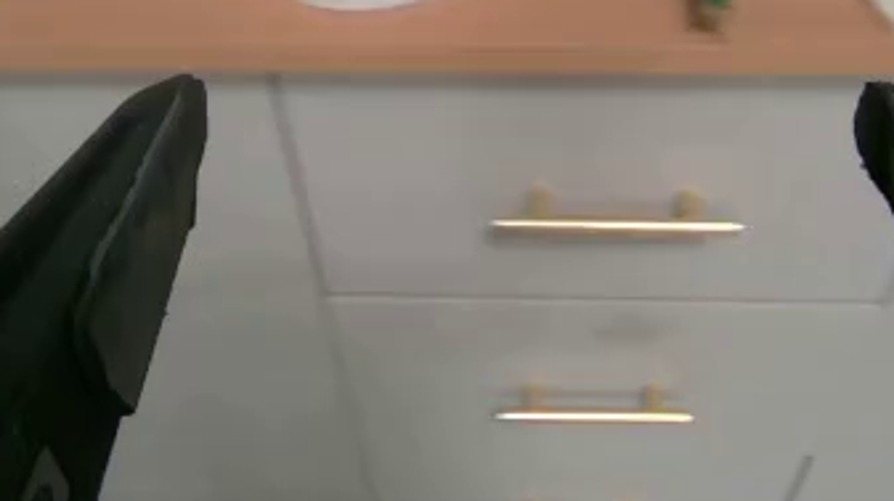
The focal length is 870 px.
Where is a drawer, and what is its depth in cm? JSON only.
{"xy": [444, 356], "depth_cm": 63.5}
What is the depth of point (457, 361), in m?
0.639
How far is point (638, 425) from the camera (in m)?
0.689
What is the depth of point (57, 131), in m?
0.494
